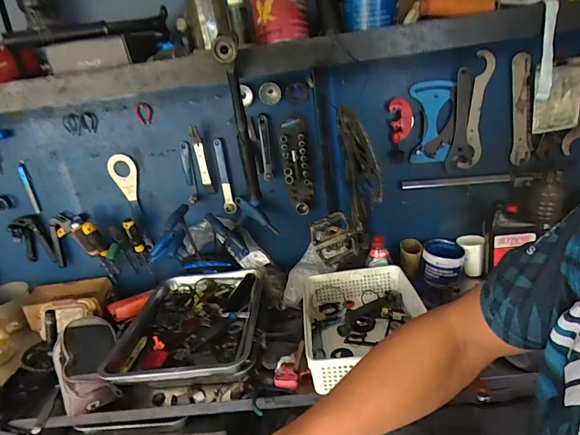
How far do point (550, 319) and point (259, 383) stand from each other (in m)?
0.606

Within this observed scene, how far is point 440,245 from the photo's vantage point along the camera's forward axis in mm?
1016

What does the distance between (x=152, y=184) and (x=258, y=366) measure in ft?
1.806

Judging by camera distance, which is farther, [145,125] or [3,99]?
[145,125]

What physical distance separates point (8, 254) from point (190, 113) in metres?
0.677

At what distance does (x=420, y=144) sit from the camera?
0.940 m

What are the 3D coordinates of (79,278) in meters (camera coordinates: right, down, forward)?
(-0.609, 0.177, 1.100)

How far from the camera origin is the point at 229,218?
3.349 ft

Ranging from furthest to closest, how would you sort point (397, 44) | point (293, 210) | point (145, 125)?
point (293, 210) > point (145, 125) > point (397, 44)

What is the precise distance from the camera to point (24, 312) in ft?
3.385

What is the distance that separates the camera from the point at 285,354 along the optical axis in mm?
774

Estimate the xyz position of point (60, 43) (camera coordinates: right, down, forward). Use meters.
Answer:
(-0.440, -0.333, 0.728)

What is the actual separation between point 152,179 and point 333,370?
0.674 m

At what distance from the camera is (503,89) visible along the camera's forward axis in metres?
0.898

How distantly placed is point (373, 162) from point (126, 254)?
74.0cm

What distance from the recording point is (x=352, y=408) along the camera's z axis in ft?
1.165

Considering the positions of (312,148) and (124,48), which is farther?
(312,148)

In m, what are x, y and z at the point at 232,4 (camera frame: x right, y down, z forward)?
(-0.120, -0.440, 0.786)

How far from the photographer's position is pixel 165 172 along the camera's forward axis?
101.0 cm

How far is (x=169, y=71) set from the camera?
0.700 metres

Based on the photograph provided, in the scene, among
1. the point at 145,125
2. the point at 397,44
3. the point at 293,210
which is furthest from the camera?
the point at 293,210

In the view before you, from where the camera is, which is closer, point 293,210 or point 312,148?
point 312,148

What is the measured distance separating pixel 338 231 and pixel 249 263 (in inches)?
15.05
